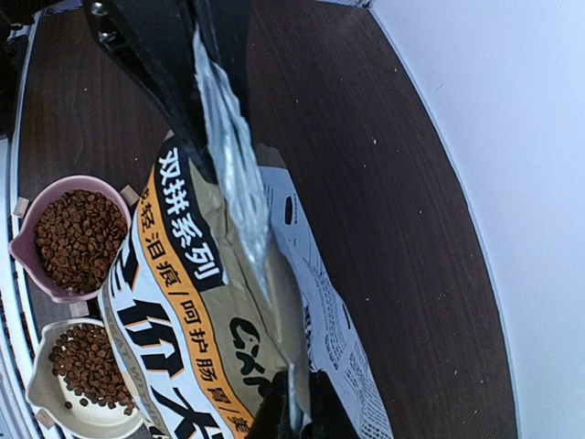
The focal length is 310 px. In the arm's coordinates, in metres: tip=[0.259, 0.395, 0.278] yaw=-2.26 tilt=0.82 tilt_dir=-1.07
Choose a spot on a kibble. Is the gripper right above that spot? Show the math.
Kibble: pixel (82, 229)
Where the gripper would land: (301, 383)
Error right in the picture ≈ -0.149 m
Error up in the picture ≈ 0.097 m
Picture right, in the arm's axes = (cos(yaw), sin(yaw)) = (cos(-2.26), sin(-2.26)) = (-0.636, -0.772)
Picture up, in the arm's axes = (-sin(yaw), cos(yaw)) = (0.772, -0.636)
Move = error right × picture right + error up × picture up = -0.149 × (-0.636, -0.772) + 0.097 × (0.772, -0.636) = (0.170, 0.053) m
Goal = tip + move = (0.259, 0.395) + (0.170, 0.053) = (0.429, 0.448) m
Distance to move = √(0.170² + 0.053²) = 0.178 m
Lined up (within 0.02 m)? 0.178 ≥ 0.02, so no
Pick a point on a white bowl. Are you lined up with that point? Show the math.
White bowl: pixel (92, 421)
Where the gripper would land: (301, 383)
Error right in the picture ≈ -0.138 m
Error up in the picture ≈ -0.101 m
Picture right, in the arm's axes = (cos(yaw), sin(yaw)) = (cos(-2.26), sin(-2.26)) = (-0.636, -0.772)
Picture up, in the arm's axes = (-sin(yaw), cos(yaw)) = (0.772, -0.636)
Move = error right × picture right + error up × picture up = -0.138 × (-0.636, -0.772) + (-0.101) × (0.772, -0.636) = (0.010, 0.171) m
Goal = tip + move = (0.259, 0.395) + (0.010, 0.171) = (0.269, 0.566) m
Distance to move = √(0.010² + 0.171²) = 0.171 m
Lined up (within 0.02 m)? 0.171 ≥ 0.02, so no
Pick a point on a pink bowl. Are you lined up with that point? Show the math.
Pink bowl: pixel (101, 187)
Where the gripper would land: (301, 383)
Error right in the picture ≈ -0.137 m
Error up in the picture ≈ 0.143 m
Picture right, in the arm's axes = (cos(yaw), sin(yaw)) = (cos(-2.26), sin(-2.26)) = (-0.636, -0.772)
Picture up, in the arm's axes = (-sin(yaw), cos(yaw)) = (0.772, -0.636)
Move = error right × picture right + error up × picture up = -0.137 × (-0.636, -0.772) + 0.143 × (0.772, -0.636) = (0.198, 0.015) m
Goal = tip + move = (0.259, 0.395) + (0.198, 0.015) = (0.457, 0.410) m
Distance to move = √(0.198² + 0.015²) = 0.199 m
Lined up (within 0.02 m)? 0.199 ≥ 0.02, so no
